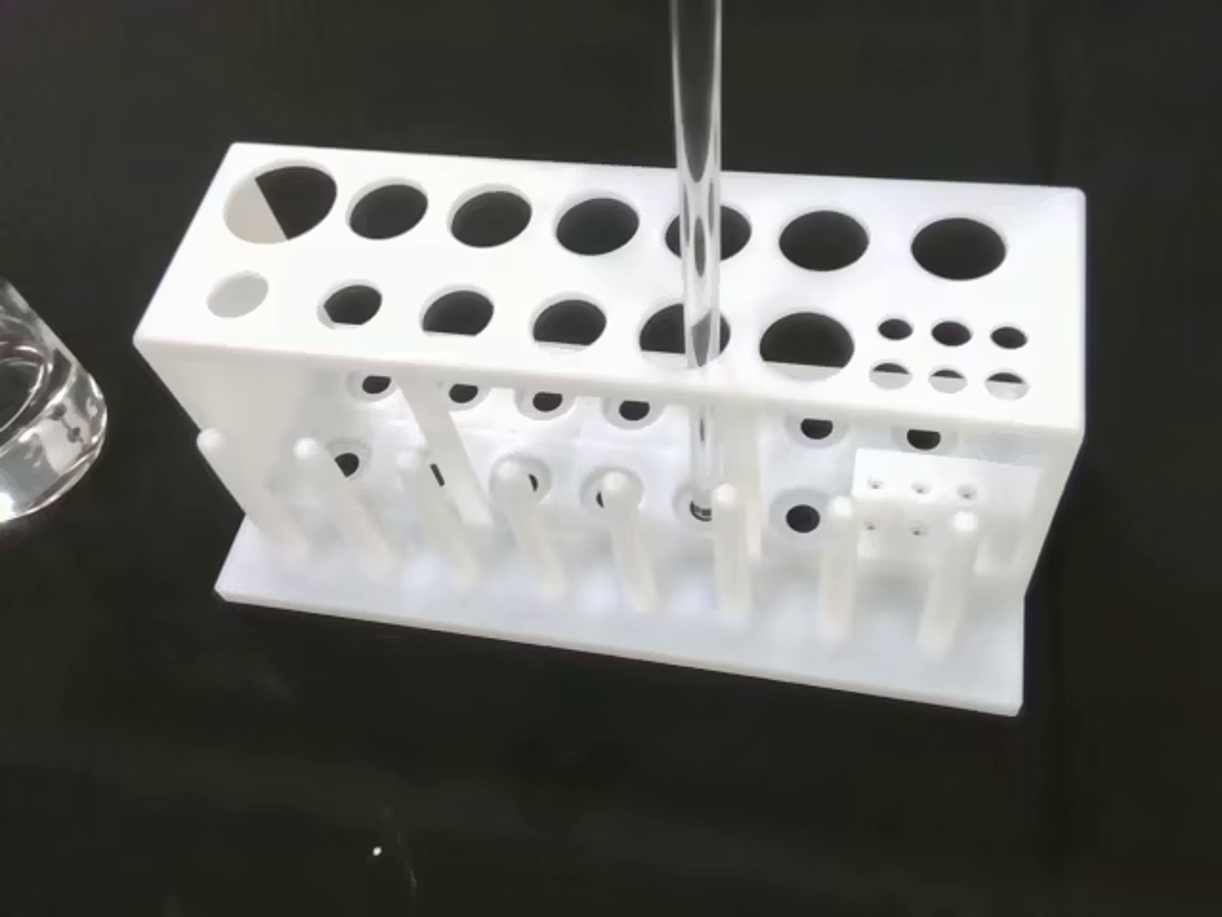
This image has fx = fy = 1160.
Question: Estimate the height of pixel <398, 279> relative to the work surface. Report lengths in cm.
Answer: 8.9 centimetres.

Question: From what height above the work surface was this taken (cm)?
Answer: 30.4 centimetres.

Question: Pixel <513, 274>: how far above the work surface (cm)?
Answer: 8.9 centimetres.

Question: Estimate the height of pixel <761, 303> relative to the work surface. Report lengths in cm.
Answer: 8.9 centimetres.

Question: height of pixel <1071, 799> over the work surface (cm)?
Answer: 0.0 centimetres.

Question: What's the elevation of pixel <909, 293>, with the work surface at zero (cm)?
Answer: 9.0 centimetres.

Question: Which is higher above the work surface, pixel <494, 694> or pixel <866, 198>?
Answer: Pixel <866, 198>.

